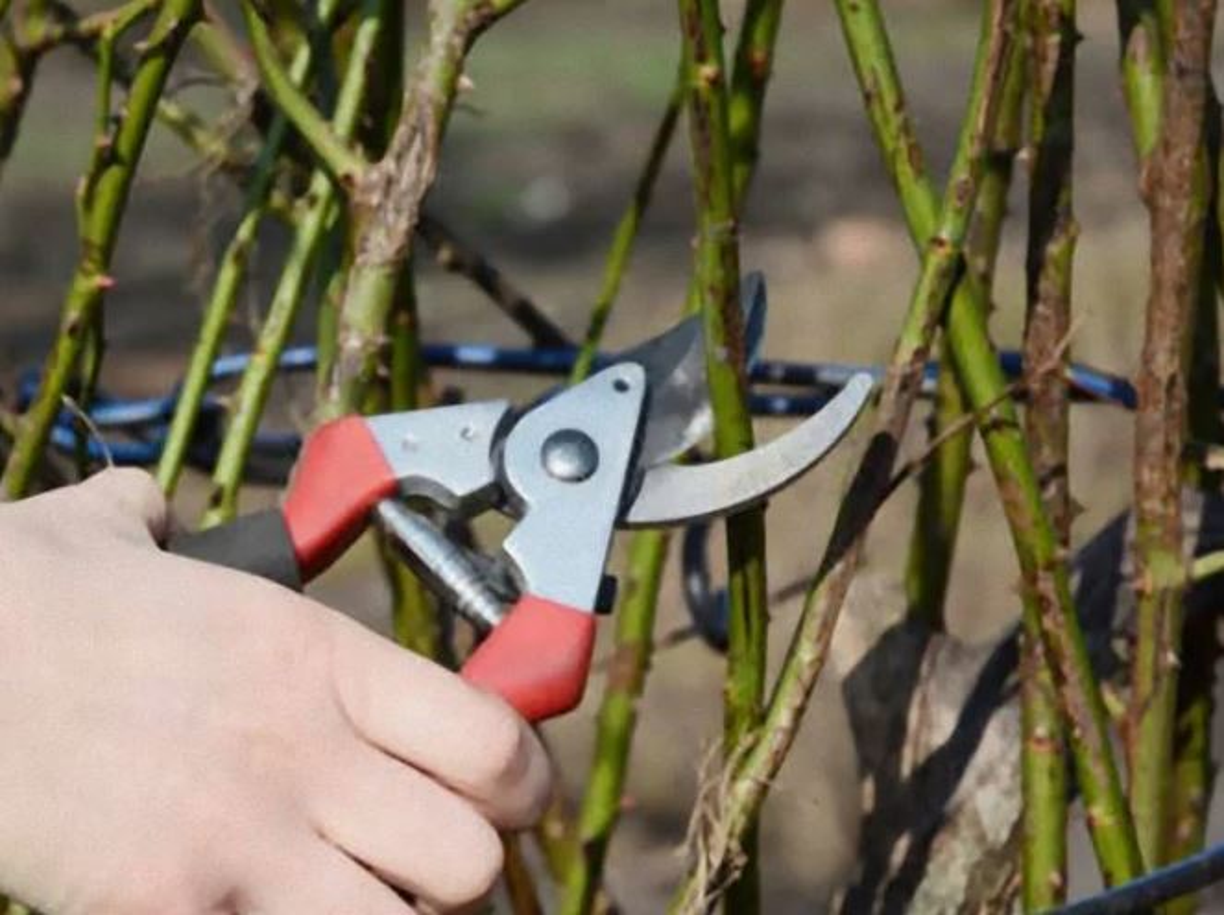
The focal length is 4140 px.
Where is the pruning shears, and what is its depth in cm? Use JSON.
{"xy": [534, 486], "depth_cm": 97.7}
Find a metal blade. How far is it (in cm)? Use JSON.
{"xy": [744, 469], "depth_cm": 97.7}
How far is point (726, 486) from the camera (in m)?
0.976
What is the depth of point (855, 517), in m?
1.017
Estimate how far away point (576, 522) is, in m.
0.966
